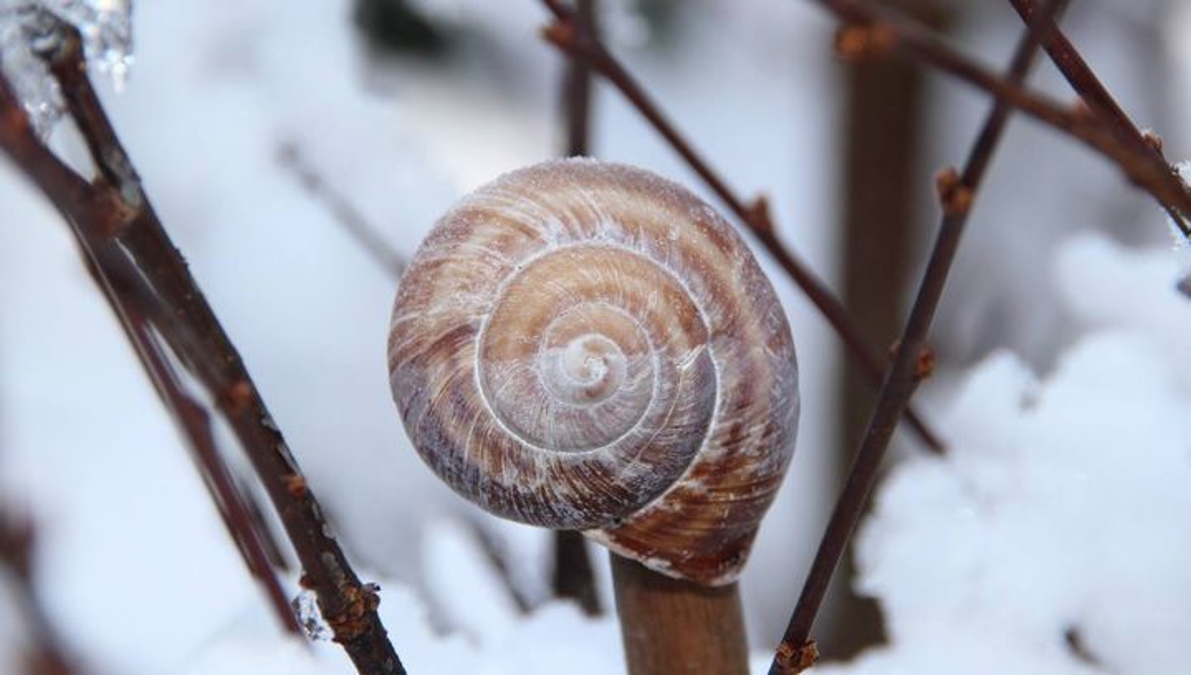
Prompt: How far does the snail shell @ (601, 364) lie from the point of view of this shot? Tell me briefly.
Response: Somewhere near 17.9 cm.

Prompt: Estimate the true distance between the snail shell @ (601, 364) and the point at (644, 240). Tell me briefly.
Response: Somewhere around 1.1 cm.

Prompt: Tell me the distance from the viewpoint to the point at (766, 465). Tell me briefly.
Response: About 18.6 cm.

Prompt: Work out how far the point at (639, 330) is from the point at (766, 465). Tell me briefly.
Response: Around 1.6 cm.

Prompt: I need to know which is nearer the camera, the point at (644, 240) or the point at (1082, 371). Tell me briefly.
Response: The point at (644, 240).

